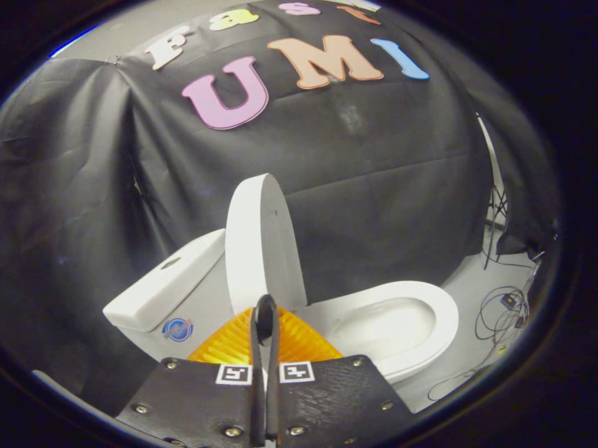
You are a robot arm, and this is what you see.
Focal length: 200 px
### At what distance from the camera does the spot at pixel (157,201) appear?
[A] 57.5 cm [B] 34.5 cm
A

### Which is the closer of the two, the cistern at (161,286) or the spot at pixel (352,198)?
[A] the cistern at (161,286) [B] the spot at pixel (352,198)
A

### Give me the depth of the spot at pixel (332,111).
[A] 59.8 cm [B] 110.9 cm
A

### how far away is the spot at pixel (370,191) from the camera in this shot
[A] 99.5 cm [B] 32.3 cm [C] 47.0 cm [D] 68.4 cm
D

### So which is further, the spot at pixel (403,241) or the spot at pixel (321,308)?
[A] the spot at pixel (403,241) [B] the spot at pixel (321,308)
A

